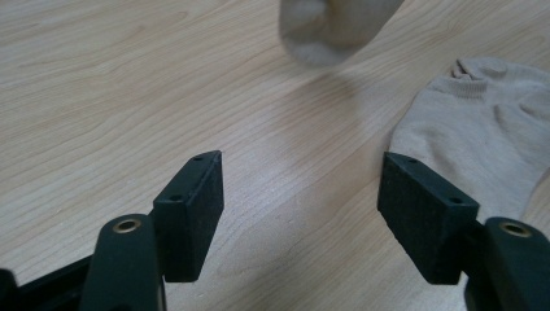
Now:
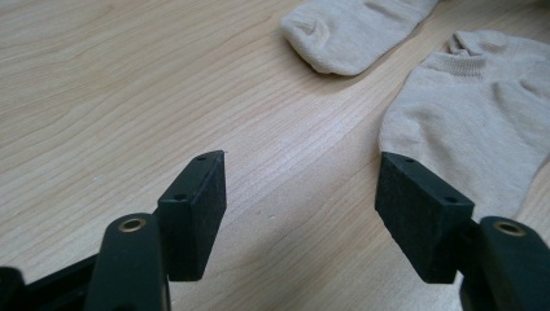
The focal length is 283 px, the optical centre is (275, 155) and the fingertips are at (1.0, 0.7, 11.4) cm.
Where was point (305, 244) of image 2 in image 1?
[321, 246]
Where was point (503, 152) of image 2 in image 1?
[504, 168]
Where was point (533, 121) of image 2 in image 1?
[531, 140]
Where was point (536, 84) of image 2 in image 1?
[533, 107]
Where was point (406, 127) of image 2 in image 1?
[414, 143]
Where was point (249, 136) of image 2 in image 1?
[269, 148]
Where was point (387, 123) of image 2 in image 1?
[396, 139]
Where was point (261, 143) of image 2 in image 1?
[280, 154]
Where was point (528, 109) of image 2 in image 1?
[526, 130]
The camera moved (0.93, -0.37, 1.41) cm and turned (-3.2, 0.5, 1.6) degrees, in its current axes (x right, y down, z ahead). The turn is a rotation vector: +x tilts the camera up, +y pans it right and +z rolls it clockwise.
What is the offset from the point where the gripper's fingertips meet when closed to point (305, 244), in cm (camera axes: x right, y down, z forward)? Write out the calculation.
In image 1: (321, 246)
Lens distortion: small
Corrected for the turn = (321, 246) rotated by (3.2, -0.5, -1.6) degrees = (320, 227)
Disparity in y = 227 − 244 = -17 px
Pixels from centre = 227 − 155 = 72 px
Depth = (focal length × move down − pixels from centre × move ahead) / disparity = (283 × (-0.37) − 72 × 1.41) / (-17) = (-104.71 − 101.52) / (-17) = -206.23 / (-17) = 12.1 cm
Right of the camera = (x − centre x) × depth / focal length = (305 − 275) × 12.1 / 283 = 1.3 cm
Down from the camera = (y − centre y) × depth / focal length = (244 − 155) × 12.1 / 283 = 3.8 cm
Offset = (right, down, depth) − fingertips = (1.3, 3.8, 12.1) − (1.0, 0.7, 11.4) = (0.3, 3.1, 0.7) cm
Between the fingers? no
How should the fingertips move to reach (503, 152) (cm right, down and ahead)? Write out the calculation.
In image 1: (504, 168)
Lens distortion: small
Corrected for the turn = (504, 168) rotated by (3.2, -0.5, -1.6) degrees = (500, 146)
Disparity in y = 146 − 152 = -6 px, too small to triangulate
Depth ≈ 14.9 cm
Right of the camera ≈ 12.2 cm
Down from the camera ≈ -0.2 cm
Offset = (right, down, depth) − fingertips = (12.2, -0.2, 14.9) − (1.0, 0.7, 11.4) = (11.2, -0.9, 3.5) cm
Between the fingers? no
